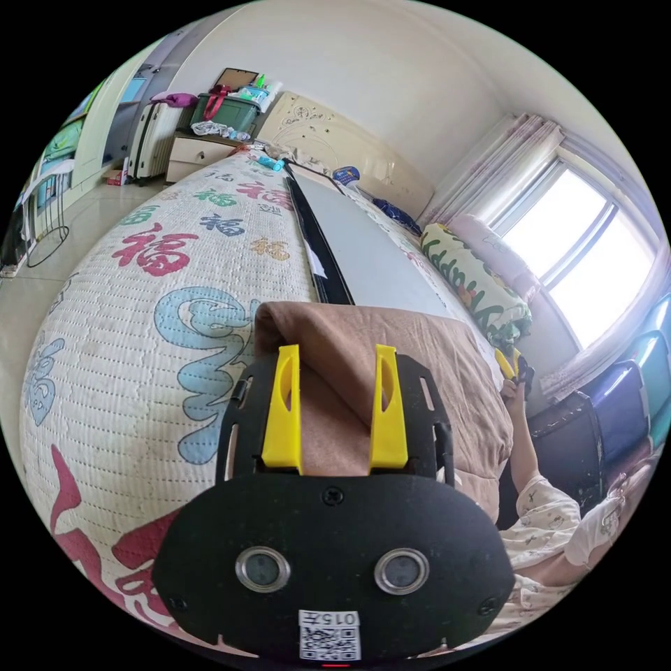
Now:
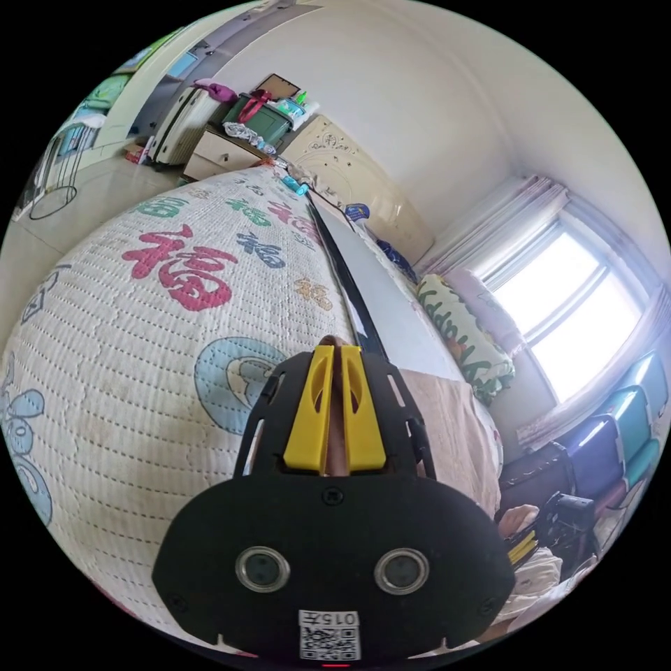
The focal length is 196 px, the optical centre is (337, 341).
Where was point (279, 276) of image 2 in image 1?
[237, 241]
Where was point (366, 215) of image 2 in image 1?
[356, 177]
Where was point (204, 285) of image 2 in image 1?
[168, 259]
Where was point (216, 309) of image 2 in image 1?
[175, 272]
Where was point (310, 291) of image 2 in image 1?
[266, 247]
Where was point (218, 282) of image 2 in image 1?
[179, 254]
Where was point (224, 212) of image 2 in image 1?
[191, 204]
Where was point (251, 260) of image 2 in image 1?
[211, 234]
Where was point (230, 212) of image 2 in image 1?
[196, 203]
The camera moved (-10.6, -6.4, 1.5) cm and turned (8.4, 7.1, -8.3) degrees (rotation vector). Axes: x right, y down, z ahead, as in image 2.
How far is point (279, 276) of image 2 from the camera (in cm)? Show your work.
Match in image 1: (237, 241)
Lens distortion: too large to triangulate
Depth by eye ≈ 29.1 cm
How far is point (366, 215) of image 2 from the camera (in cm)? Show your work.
Match in image 1: (356, 177)
Lens distortion: too large to triangulate
Depth by eye ≈ 196.1 cm
